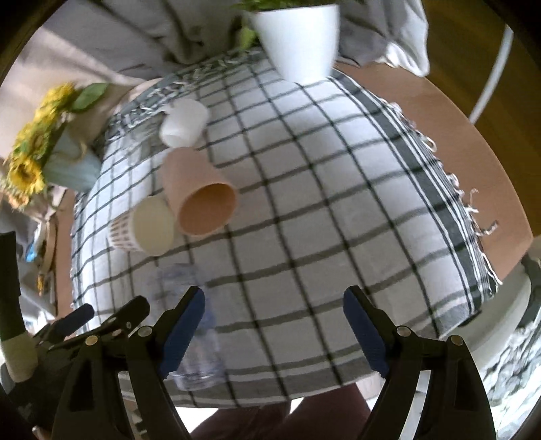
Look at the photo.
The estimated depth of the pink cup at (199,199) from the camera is 24.1 centimeters.
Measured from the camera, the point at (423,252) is 18.6 centimeters away.
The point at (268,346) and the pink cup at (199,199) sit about 18.6 centimeters from each other.
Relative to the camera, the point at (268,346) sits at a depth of 19.4 centimeters.
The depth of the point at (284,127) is 27.3 centimeters.
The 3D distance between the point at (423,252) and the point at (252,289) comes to 19.4 centimeters.
